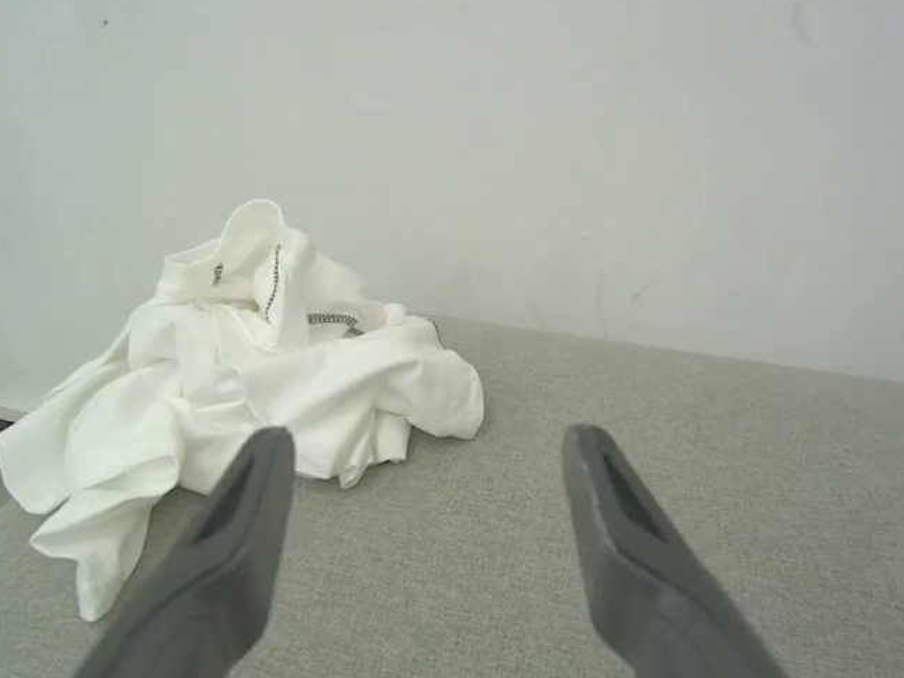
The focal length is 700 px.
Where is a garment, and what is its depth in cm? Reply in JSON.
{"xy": [261, 347], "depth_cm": 36.3}
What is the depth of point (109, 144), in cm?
75.0
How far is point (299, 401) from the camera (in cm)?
34.3
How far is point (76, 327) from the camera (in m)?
0.901
